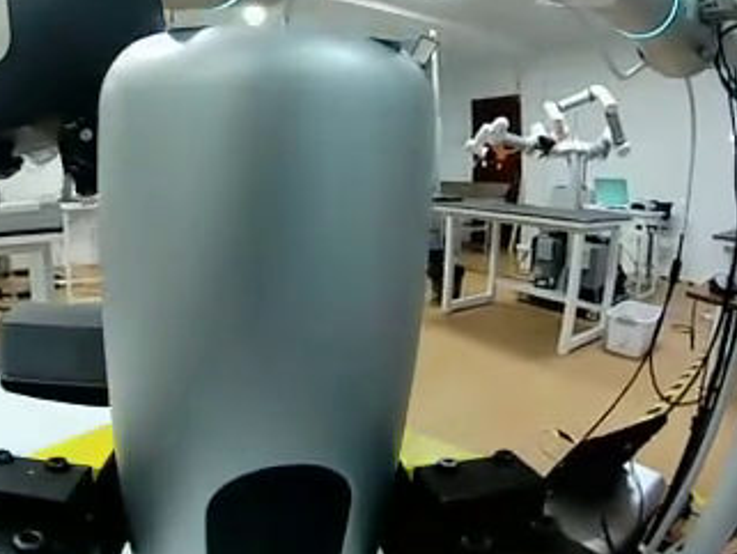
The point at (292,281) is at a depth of 6.6 cm.
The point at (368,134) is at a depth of 6.7 cm.
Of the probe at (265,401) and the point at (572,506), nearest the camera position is the probe at (265,401).
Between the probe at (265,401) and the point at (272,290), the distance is 1.7 cm.
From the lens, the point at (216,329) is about 6.5 cm away.
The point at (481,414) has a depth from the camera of 197.1 cm.
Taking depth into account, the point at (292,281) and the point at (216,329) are 1.3 cm apart.
